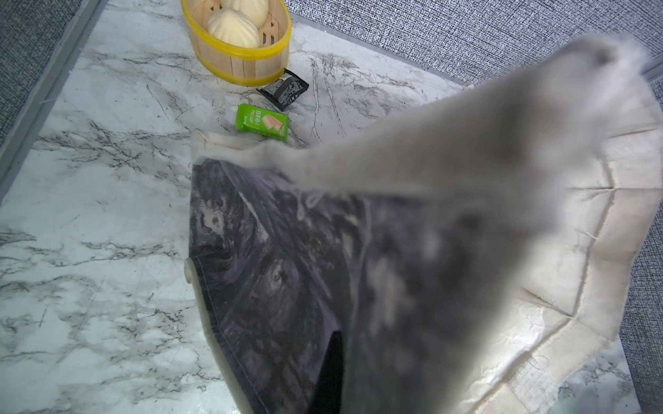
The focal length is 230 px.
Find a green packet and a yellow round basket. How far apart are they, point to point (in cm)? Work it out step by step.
Green packet: pixel (256, 119), depth ~ 37.2 cm
Yellow round basket: pixel (249, 66), depth ~ 36.8 cm
Gap in the image plane ~ 7.9 cm
Depth gap = 37.2 - 36.8 = 0.4 cm
Total distance = sqrt(gap in the image plane**2 + depth gap**2) = sqrt(7.9**2 + 0.4**2) = 7.9 cm
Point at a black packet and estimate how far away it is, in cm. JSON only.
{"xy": [288, 87], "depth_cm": 40.5}
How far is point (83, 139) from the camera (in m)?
0.30
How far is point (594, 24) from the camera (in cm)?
52.2
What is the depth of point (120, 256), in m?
0.28
